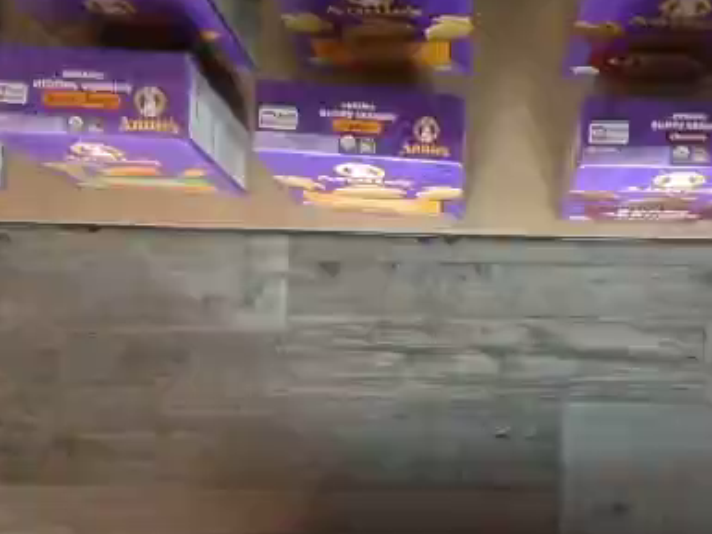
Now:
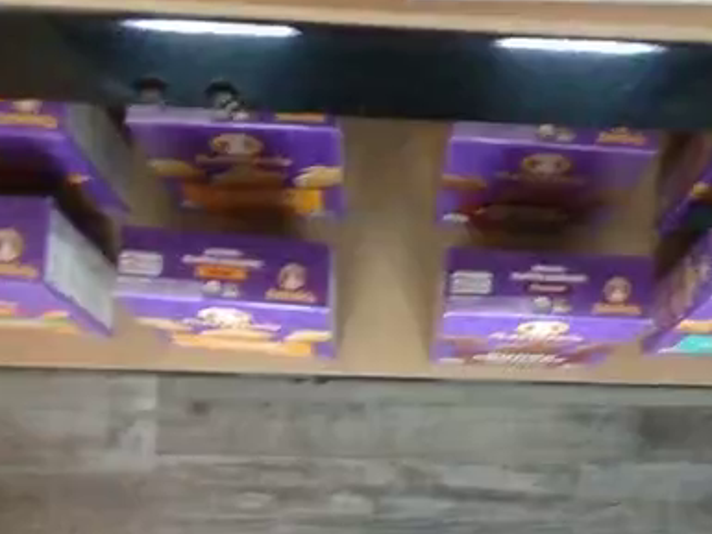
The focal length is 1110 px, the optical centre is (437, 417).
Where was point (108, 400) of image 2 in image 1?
[242, 260]
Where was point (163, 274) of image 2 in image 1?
[301, 129]
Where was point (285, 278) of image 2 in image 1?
[420, 131]
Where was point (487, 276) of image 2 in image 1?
[625, 125]
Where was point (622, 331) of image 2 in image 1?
out of view
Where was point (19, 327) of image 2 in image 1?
[158, 187]
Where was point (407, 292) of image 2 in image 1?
[537, 147]
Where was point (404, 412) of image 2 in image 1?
[530, 272]
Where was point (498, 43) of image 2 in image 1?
out of view
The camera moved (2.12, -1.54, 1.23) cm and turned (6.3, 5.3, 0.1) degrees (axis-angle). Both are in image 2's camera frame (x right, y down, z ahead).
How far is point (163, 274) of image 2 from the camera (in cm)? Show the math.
Same point in image 1: (301, 129)
Lens distortion: small
Corrected for the turn = (301, 129) rotated by (-6.3, -5.3, -0.1) degrees = (199, 253)
Shift in x = 199 - 163 = 36 px
Pixels from centre = 199 - 437 = -238 px
Depth = (focal length · move right - pixels from centre · move ahead) / shift = (1110 · 2.12 - (-238) · 1.23) / 36 = (2353.2 - (-292.74)) / 36 = 2645.94 / 36 = 73.5 cm
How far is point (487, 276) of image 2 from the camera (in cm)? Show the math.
Same point in image 1: (625, 125)
Lens distortion: small
Corrected for the turn = (625, 125) rotated by (-6.3, -5.3, -0.1) degrees = (517, 255)
Shift in x = 517 - 487 = 30 px
Pixels from centre = 517 - 437 = 80 px
Depth = (focal length · move right - pixels from centre · move ahead) / shift = (1110 · 2.12 - 80 · 1.23) / 30 = (2353.2 - 98.4) / 30 = 2254.8 / 30 = 75.2 cm
